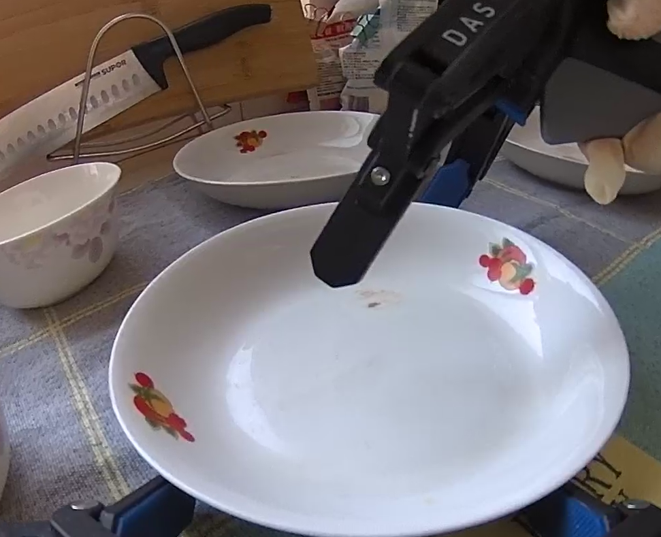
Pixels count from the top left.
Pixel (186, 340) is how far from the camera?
19.3 centimeters.
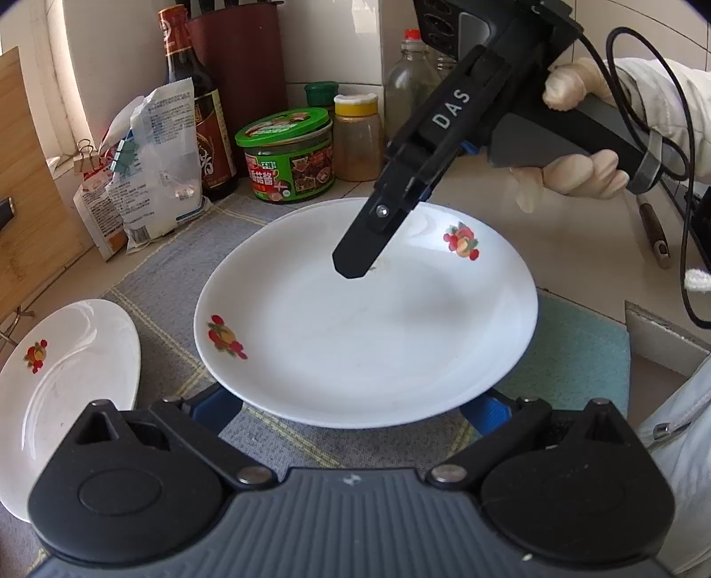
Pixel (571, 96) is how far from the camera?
11.8 centimeters.
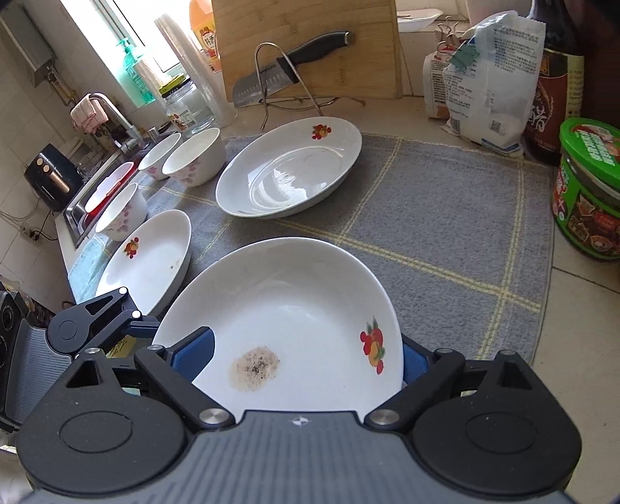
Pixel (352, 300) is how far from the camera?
14.2 centimeters.
